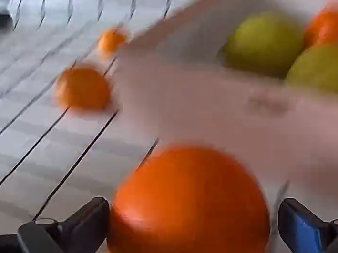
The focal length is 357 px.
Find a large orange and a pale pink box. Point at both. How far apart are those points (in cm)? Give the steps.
Large orange: at (188, 222), depth ≈ 10.3 cm
Pale pink box: at (274, 113), depth ≈ 19.3 cm
Gap across the image ≈ 5.7 cm
Depth gap = 19.3 − 10.3 = 9.0 cm
Total distance = √(gap across the image² + depth gap²) = √(5.7² + 9.0²) = 10.7 cm
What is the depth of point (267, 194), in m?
0.214
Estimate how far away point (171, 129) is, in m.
0.245
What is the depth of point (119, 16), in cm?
47.4
